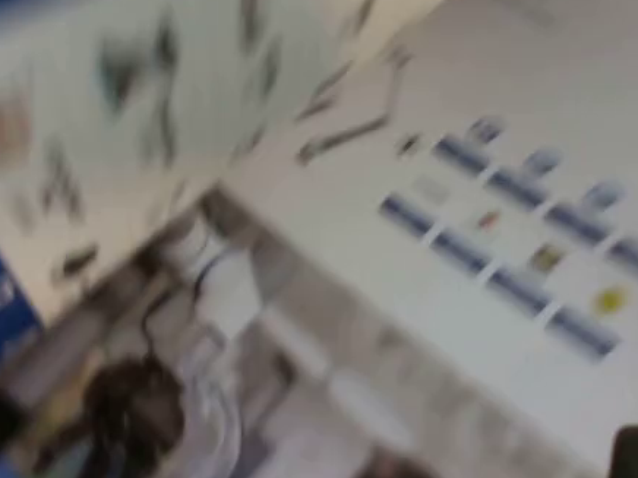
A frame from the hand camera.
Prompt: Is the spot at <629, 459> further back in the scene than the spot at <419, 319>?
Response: No

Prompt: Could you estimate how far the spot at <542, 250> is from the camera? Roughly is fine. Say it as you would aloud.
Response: Twenty-five centimetres

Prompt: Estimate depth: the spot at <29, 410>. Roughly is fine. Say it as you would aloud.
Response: Twenty-four centimetres

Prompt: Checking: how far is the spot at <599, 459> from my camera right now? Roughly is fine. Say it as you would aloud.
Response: Twenty-three centimetres

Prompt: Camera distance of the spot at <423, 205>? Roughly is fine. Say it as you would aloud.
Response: Twenty-five centimetres

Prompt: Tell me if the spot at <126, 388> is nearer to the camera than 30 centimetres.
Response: Yes

